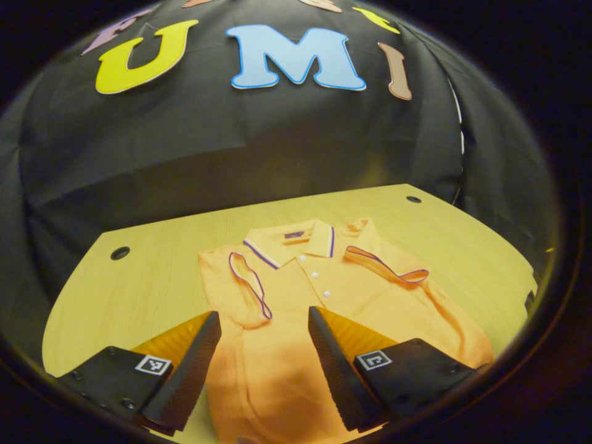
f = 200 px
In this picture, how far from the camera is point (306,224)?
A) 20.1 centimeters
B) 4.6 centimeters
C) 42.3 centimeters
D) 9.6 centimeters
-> C
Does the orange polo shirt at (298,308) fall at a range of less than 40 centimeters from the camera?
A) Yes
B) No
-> A
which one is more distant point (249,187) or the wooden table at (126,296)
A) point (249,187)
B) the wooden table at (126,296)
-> A
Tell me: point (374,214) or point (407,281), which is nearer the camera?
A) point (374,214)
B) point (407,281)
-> B
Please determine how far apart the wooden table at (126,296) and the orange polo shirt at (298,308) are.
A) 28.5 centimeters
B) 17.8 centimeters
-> A
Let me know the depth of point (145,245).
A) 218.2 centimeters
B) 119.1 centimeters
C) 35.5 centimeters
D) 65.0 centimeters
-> C
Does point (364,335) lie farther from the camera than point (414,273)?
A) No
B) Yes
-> A
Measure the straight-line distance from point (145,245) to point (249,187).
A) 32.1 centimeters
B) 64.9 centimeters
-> A
